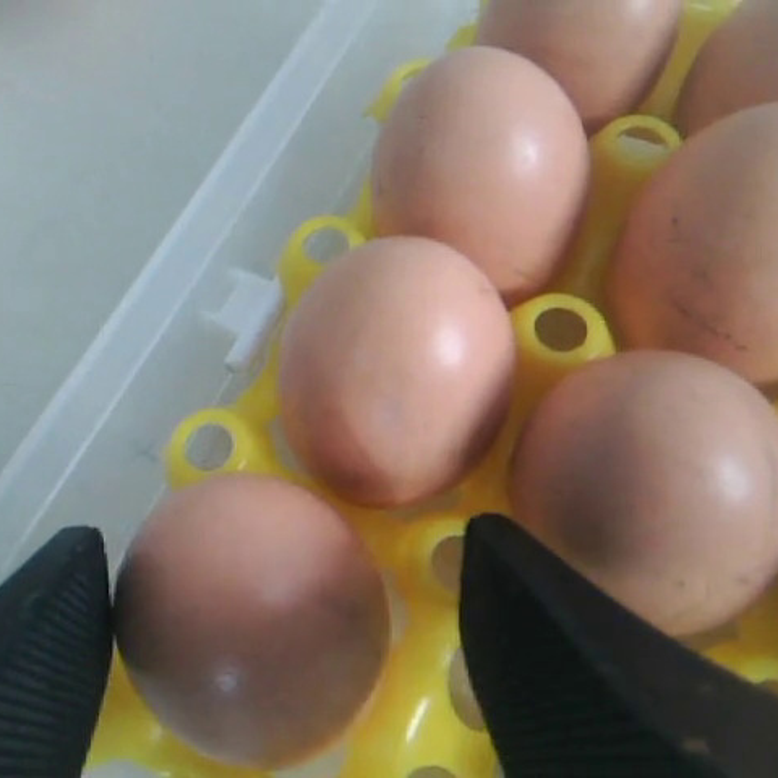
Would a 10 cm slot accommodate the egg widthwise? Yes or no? yes
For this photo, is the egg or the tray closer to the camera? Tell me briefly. Of the tray and the egg, the one nearer the lens is the egg.
